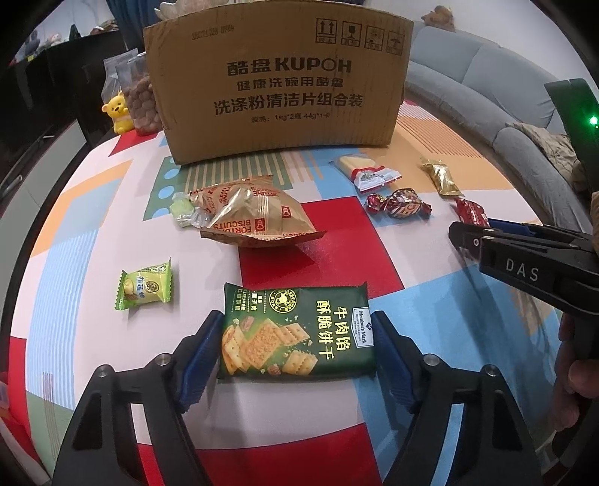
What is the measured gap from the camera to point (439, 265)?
14.1 centimetres

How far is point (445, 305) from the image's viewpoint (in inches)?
4.90

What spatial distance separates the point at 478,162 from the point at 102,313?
0.461m

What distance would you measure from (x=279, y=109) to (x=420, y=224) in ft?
0.505

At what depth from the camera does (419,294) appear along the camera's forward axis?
129 mm

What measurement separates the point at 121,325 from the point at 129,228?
8.9cm

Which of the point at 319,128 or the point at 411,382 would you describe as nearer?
the point at 411,382

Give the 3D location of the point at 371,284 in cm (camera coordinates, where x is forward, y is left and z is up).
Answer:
(13.4, -4.5, -1.8)

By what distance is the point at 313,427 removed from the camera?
0.089 metres

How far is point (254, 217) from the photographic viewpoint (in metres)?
0.120

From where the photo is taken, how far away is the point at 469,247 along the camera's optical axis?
0.125 meters

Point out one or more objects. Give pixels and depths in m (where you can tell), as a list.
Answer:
- green cracker pack (298, 335): 0.104 m
- gold packet (442, 178): 0.187 m
- tan biscuit bag (255, 215): 0.120 m
- twisted foil candy (399, 204): 0.154 m
- patterned worktop (94, 239)
- small green candy (145, 285): 0.117 m

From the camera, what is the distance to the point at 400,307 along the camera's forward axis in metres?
0.125

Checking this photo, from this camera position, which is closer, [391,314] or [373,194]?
[391,314]

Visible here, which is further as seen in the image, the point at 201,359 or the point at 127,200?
the point at 127,200

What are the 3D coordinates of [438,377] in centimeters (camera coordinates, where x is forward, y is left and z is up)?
(6.0, -4.9, -4.3)

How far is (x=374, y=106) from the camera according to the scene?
181mm

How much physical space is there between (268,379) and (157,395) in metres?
0.061
